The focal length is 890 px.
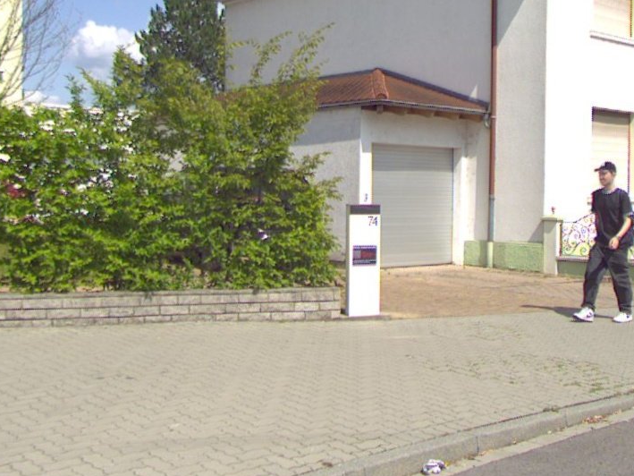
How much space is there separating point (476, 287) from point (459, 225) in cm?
410

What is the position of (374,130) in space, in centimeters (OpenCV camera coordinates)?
(96, -176, 1505)

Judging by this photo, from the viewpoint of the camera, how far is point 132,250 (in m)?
8.81

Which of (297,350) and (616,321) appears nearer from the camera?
(297,350)

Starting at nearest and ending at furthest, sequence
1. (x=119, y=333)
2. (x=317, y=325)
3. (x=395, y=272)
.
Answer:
1. (x=119, y=333)
2. (x=317, y=325)
3. (x=395, y=272)

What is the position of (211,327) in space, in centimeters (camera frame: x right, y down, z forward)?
(-101, 81, 844)

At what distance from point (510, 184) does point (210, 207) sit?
831 centimetres

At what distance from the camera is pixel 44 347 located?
23.8 feet

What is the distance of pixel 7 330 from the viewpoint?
26.2 ft

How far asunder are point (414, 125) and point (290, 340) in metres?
8.44

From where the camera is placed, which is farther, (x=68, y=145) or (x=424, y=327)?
(x=424, y=327)

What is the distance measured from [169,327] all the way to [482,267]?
8.77 metres

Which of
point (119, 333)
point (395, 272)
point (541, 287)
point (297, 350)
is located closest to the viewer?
point (297, 350)

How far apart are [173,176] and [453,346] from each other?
3250mm

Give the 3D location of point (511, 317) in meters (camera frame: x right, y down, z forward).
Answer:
(2.15, 0.84, 9.92)

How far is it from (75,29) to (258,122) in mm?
4968

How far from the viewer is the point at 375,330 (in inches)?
346

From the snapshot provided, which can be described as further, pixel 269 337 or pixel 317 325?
pixel 317 325

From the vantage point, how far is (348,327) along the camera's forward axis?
8844mm

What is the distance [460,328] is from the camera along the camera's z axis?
9.07 meters

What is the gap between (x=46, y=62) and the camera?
499 inches

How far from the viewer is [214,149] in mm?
8843

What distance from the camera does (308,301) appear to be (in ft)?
30.2
